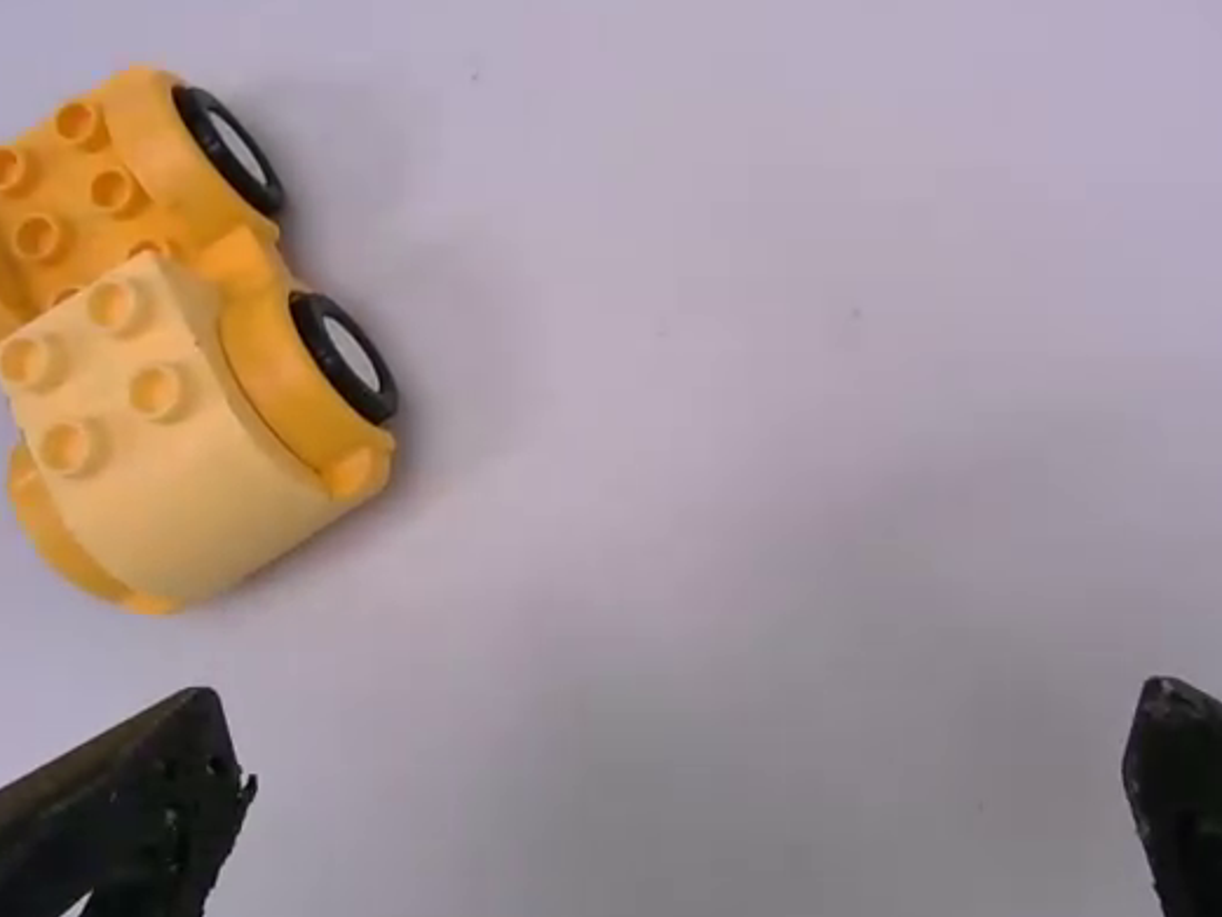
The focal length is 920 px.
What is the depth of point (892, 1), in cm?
18.1
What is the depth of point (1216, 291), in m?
0.167
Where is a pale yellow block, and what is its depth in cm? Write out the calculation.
Pixel: (174, 488)
Edge pixels: (70, 298), (246, 573)
Size in the image = √((246 − 70)² + (573 − 298)²) = 326 px
Physical size ≈ 5.3 cm
Distance = focal length × physical size / size in the image = 920 × 5.3 / 326 = 15.0 cm
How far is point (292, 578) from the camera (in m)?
0.175
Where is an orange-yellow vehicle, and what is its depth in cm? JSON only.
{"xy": [200, 402], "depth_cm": 14.1}
